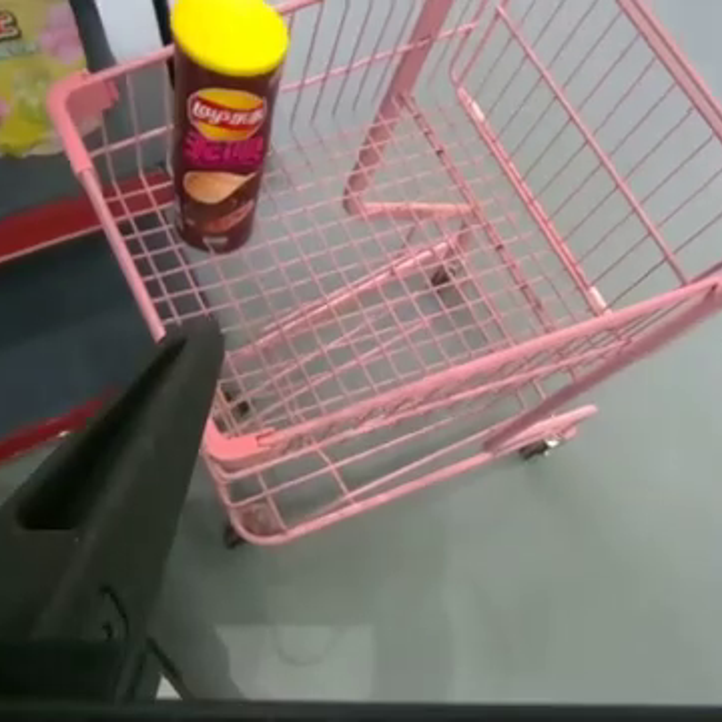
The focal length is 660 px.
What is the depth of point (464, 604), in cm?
110.3
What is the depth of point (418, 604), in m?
1.087
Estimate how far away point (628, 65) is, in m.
1.568
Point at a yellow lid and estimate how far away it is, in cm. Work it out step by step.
Position in the image: (229, 31)
Endpoints: (175, 38), (287, 38)
Size in the image = 287 − 175 = 112 px
Physical size ≈ 6.6 cm
Depth = focal length × physical size / size in the image = 660 × 6.6 / 112 = 38.9 cm
